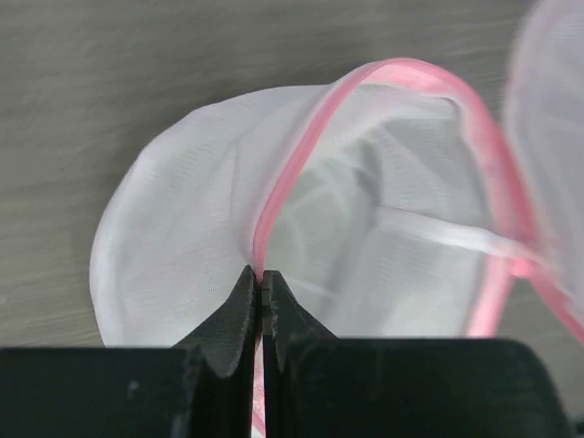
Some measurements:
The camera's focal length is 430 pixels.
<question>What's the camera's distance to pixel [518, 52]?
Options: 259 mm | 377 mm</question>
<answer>259 mm</answer>
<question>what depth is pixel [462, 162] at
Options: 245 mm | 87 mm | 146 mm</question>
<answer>245 mm</answer>
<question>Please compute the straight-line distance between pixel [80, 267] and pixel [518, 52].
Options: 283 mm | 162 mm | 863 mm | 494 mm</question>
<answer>283 mm</answer>
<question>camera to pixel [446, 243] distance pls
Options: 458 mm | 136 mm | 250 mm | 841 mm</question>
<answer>250 mm</answer>
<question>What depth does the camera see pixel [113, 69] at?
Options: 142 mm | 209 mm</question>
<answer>209 mm</answer>
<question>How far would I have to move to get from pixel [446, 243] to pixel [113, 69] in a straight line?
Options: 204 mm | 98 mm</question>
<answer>204 mm</answer>
